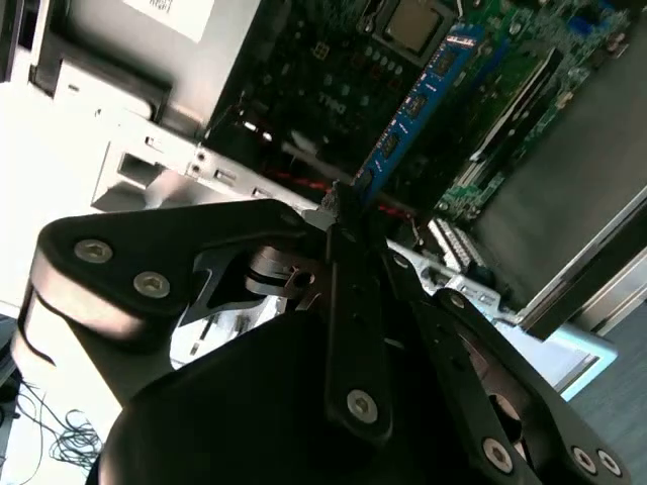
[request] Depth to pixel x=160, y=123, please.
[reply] 8.1 inches.
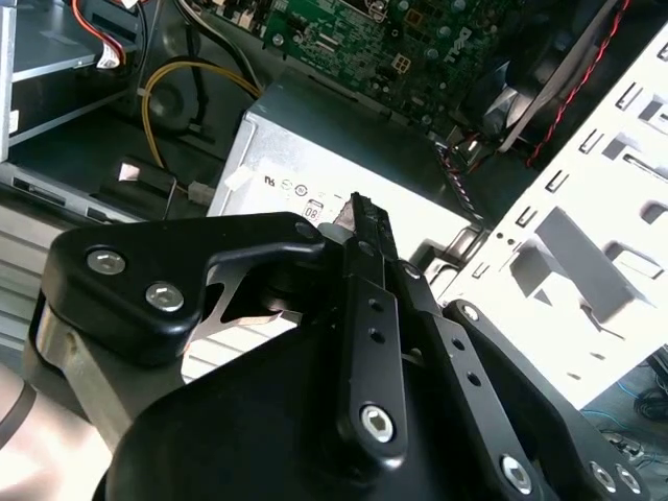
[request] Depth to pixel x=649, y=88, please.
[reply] 6.8 inches.
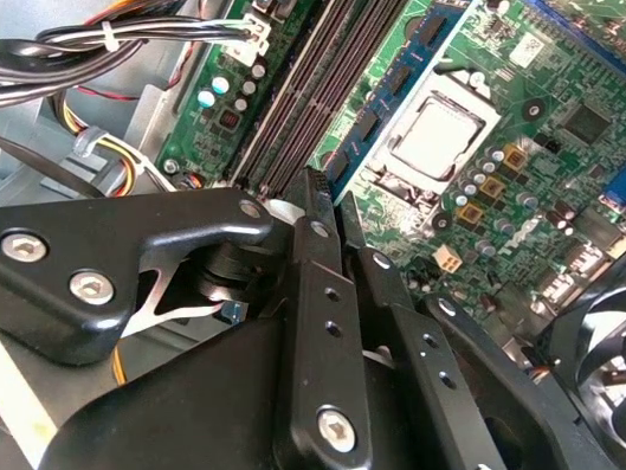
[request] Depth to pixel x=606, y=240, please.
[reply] 10.4 inches.
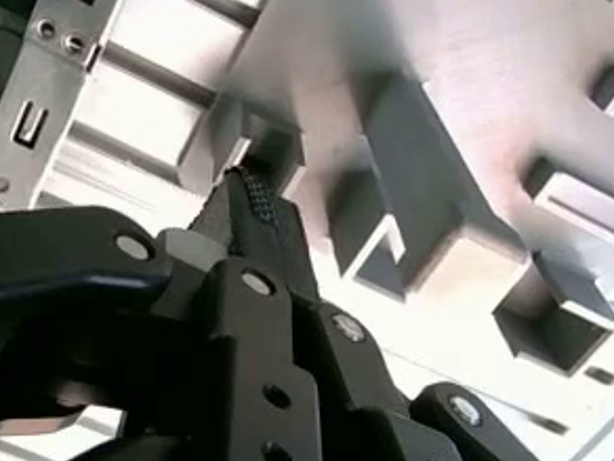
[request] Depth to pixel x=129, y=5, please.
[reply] 13.6 inches.
